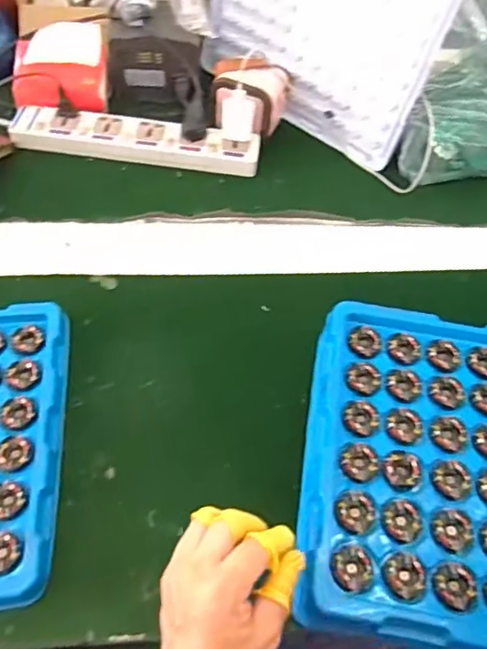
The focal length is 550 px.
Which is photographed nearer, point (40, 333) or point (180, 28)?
point (40, 333)

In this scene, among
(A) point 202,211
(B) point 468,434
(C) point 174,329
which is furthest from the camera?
(A) point 202,211

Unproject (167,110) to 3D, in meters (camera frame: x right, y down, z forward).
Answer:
(-0.111, -0.312, 0.788)

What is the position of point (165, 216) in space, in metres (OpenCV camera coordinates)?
(-0.097, -0.134, 0.678)

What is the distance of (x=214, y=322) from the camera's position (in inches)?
23.87

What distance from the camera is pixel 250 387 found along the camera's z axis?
1.872ft

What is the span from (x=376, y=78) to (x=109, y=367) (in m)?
0.49

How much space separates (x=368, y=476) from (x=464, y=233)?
33.6 cm

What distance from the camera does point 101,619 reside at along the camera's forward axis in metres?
0.45

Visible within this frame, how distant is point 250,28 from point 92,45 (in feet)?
0.73

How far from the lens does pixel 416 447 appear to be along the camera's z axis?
0.48 metres

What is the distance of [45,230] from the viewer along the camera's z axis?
65.4 centimetres

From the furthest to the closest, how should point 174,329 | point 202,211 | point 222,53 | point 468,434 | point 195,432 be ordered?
point 222,53 > point 202,211 > point 174,329 > point 195,432 > point 468,434

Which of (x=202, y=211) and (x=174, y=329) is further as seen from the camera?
(x=202, y=211)

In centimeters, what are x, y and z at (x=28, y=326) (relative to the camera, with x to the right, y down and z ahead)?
(-21.8, 0.1, 56.6)

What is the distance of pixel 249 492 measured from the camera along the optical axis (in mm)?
508

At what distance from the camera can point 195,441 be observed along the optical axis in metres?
0.54

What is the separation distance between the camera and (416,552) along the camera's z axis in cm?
43.5

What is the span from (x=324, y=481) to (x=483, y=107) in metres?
0.53

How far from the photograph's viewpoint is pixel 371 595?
0.42 metres

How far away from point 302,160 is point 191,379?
354 millimetres

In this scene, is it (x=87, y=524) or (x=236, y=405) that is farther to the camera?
(x=236, y=405)

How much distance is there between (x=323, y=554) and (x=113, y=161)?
52.7 centimetres
